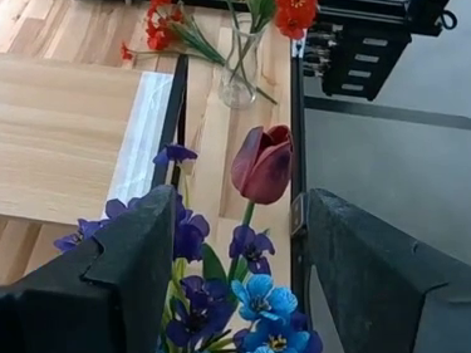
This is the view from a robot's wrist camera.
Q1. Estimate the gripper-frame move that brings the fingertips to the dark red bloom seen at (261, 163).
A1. Right 0.7in, down 1.4in, forward 4.4in.

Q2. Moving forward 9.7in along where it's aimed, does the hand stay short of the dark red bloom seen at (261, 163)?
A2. No.

